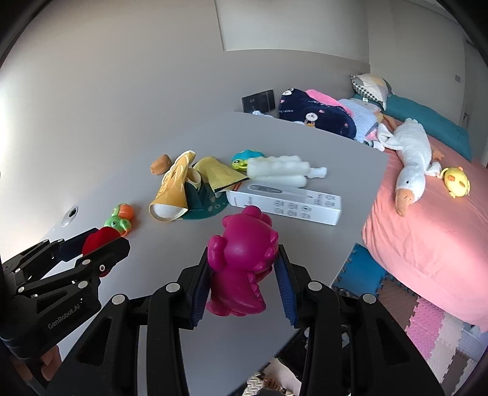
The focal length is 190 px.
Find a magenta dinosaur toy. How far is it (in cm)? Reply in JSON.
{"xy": [241, 256], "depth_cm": 9.2}
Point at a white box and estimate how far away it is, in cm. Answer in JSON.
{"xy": [302, 204], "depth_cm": 20.7}
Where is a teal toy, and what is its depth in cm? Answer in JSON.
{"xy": [239, 160], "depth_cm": 28.8}
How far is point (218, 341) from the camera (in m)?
0.136
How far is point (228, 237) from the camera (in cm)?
9.7
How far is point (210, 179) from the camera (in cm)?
24.3
